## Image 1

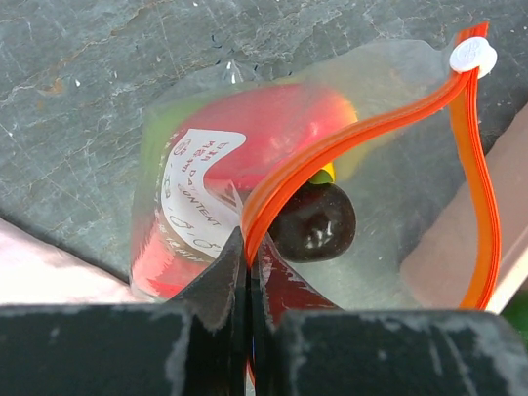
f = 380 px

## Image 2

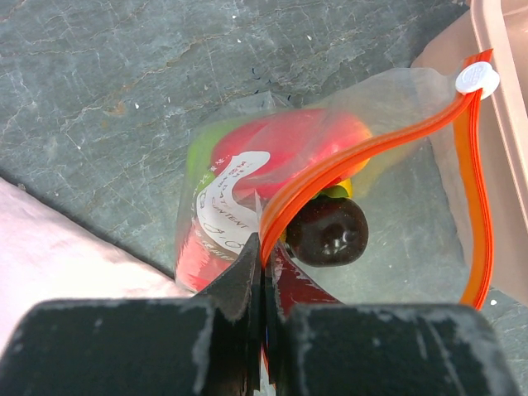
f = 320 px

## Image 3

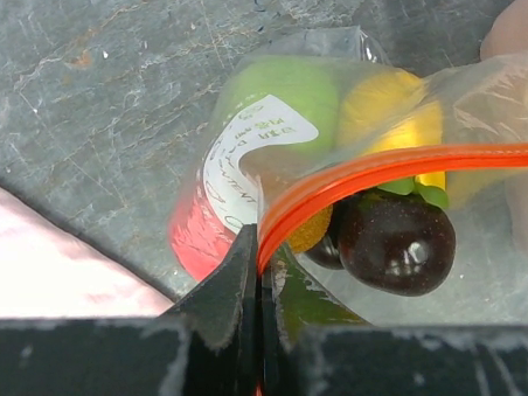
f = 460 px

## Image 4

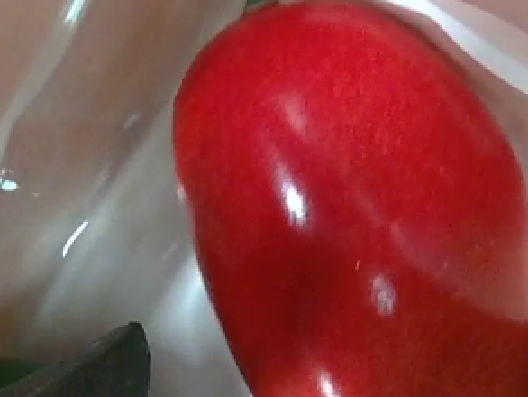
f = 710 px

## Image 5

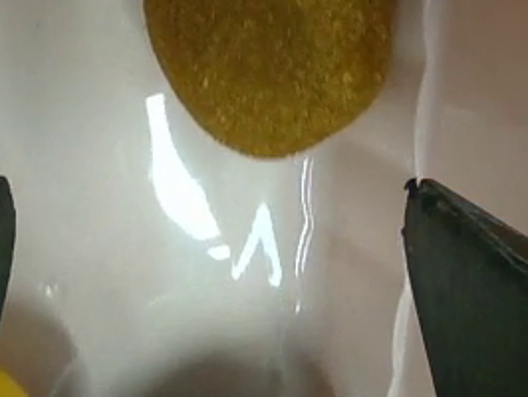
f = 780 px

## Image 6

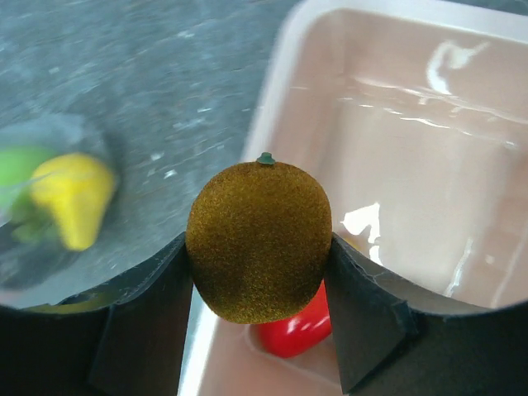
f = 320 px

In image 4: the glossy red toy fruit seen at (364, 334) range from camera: 5 inches
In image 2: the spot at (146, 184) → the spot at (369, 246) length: 10 inches
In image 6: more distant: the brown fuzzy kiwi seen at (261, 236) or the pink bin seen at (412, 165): the pink bin
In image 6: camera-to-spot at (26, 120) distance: 15 inches
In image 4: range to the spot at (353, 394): 5 inches
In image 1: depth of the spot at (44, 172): 13 inches
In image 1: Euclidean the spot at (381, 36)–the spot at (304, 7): 3 inches
